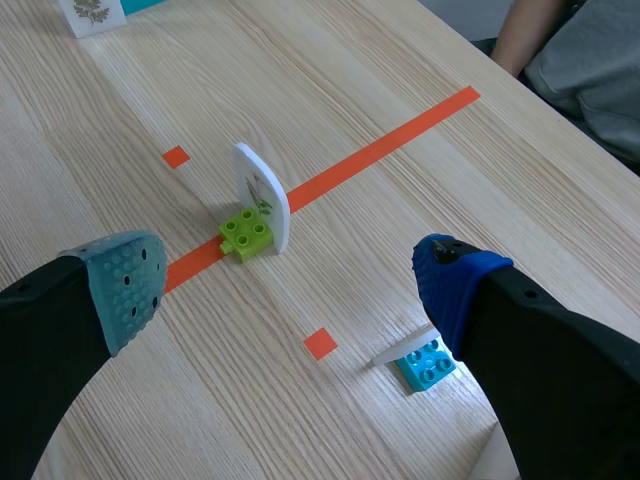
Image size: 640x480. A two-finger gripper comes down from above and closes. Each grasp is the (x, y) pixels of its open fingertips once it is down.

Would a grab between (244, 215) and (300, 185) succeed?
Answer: Yes

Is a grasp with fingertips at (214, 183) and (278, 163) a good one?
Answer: Yes

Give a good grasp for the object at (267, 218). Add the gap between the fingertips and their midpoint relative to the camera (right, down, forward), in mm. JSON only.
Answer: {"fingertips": [[231, 204], [287, 172]], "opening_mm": 48, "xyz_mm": [-47, -36, 282]}

